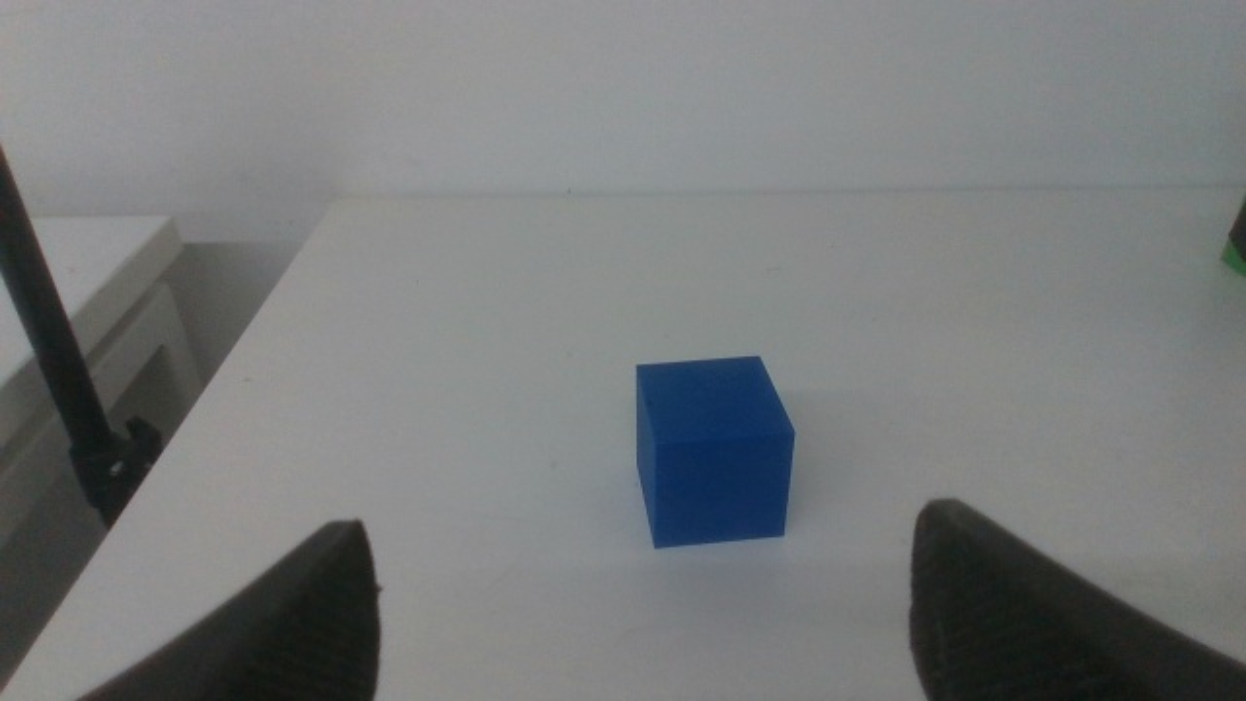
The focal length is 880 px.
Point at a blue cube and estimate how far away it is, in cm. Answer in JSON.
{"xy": [713, 446], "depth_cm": 30.8}
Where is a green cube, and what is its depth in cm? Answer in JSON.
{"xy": [1237, 261], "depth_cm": 51.9}
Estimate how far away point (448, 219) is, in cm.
61.6
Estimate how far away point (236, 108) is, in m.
0.61
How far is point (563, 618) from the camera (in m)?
0.31
